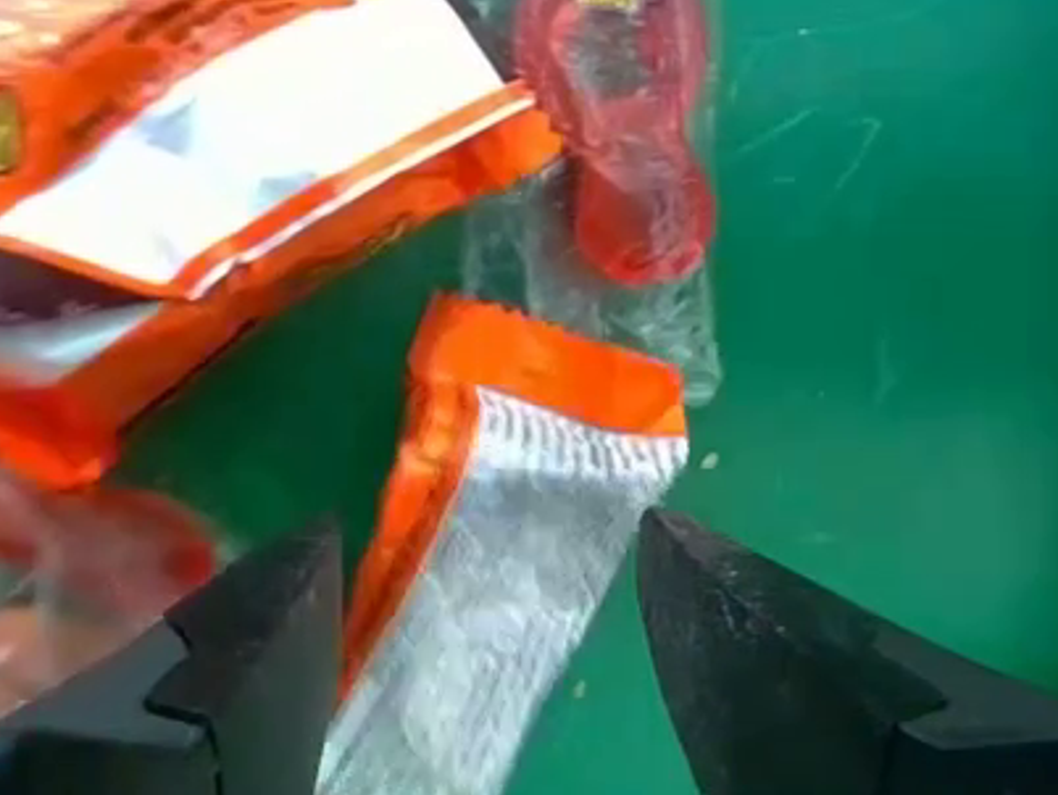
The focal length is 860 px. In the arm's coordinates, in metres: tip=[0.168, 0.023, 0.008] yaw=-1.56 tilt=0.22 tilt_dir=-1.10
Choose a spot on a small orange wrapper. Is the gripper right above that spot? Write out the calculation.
Small orange wrapper: pixel (501, 562)
Going straight down, the gripper lands at: (507, 547)
Offset right in the picture ~ -0.001 m
Offset up in the picture ~ -0.002 m
Picture right, in the arm's axes = (cos(yaw), sin(yaw)) = (cos(-1.56), sin(-1.56)) = (0.011, -1.000)
Picture up, in the arm's axes = (-sin(yaw), cos(yaw)) = (1.000, 0.011)
Move = offset right * picture right + offset up * picture up = -0.001 * (0.011, -1.000) + (-0.002) * (1.000, 0.011) = (-0.002, 0.001) m
New position = tip + move = (0.168, 0.023) + (-0.002, 0.001) = (0.166, 0.024) m
Distance to move = sqrt((-0.002)**2 + 0.001**2) = 0.002 m
Lined up (within 0.02 m)? 0.002 < 0.02, so yes
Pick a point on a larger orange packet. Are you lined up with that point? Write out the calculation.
Larger orange packet: pixel (109, 167)
Going straight down, the gripper lands at: (507, 547)
Offset right in the picture ~ -0.045 m
Offset up in the picture ~ 0.047 m
Picture right, in the arm's axes = (cos(yaw), sin(yaw)) = (cos(-1.56), sin(-1.56)) = (0.011, -1.000)
Picture up, in the arm's axes = (-sin(yaw), cos(yaw)) = (1.000, 0.011)
Move = offset right * picture right + offset up * picture up = -0.045 * (0.011, -1.000) + 0.047 * (1.000, 0.011) = (0.047, 0.046) m
New position = tip + move = (0.168, 0.023) + (0.047, 0.046) = (0.215, 0.069) m
Distance to move = sqrt(0.047**2 + 0.046**2) = 0.066 m
Lined up (within 0.02 m)? 0.066 >= 0.02, so no
